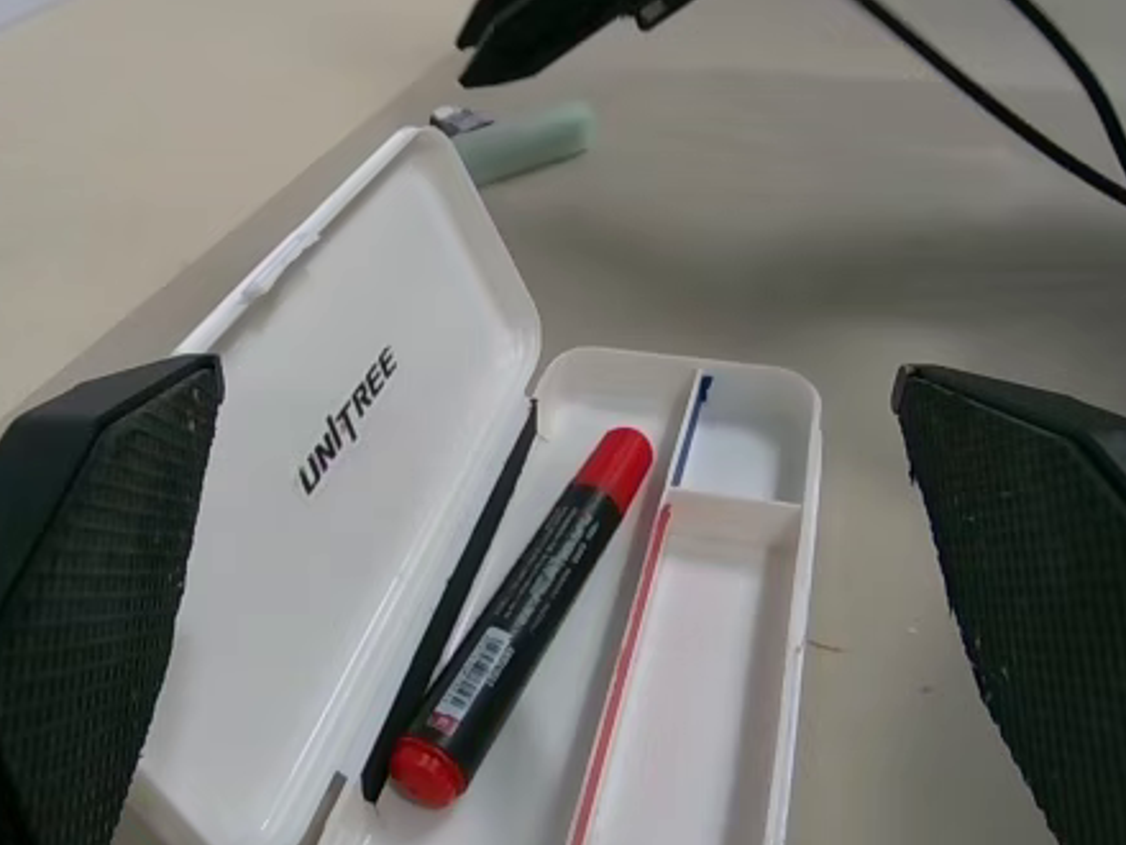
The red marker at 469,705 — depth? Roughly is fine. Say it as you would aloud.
twenty-two centimetres
